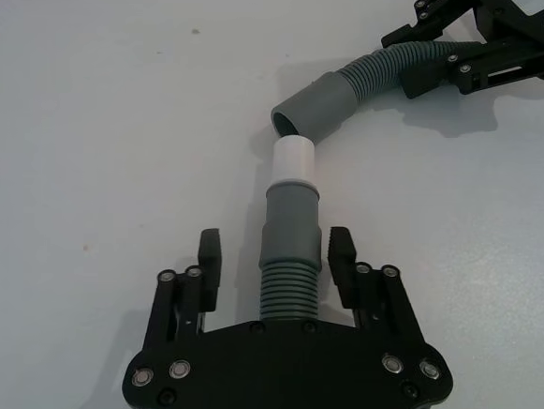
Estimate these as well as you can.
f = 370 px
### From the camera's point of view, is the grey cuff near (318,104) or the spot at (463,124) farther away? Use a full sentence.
Comparing the spot at (463,124) with the grey cuff near (318,104), the object at greater depth is the spot at (463,124).

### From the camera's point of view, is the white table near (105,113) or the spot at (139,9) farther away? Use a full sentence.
Comparing the spot at (139,9) with the white table near (105,113), the object at greater depth is the spot at (139,9).

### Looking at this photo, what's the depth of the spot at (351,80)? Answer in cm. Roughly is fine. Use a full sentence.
The distance from the camera to the spot at (351,80) is 20cm.

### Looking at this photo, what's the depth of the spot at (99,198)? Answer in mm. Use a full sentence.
The estimated depth of the spot at (99,198) from the camera is 188mm.

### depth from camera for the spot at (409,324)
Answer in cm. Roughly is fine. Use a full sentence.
The camera sees the spot at (409,324) at a depth of 12cm.

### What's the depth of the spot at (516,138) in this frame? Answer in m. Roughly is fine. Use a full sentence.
The distance from the camera to the spot at (516,138) is 0.23m.

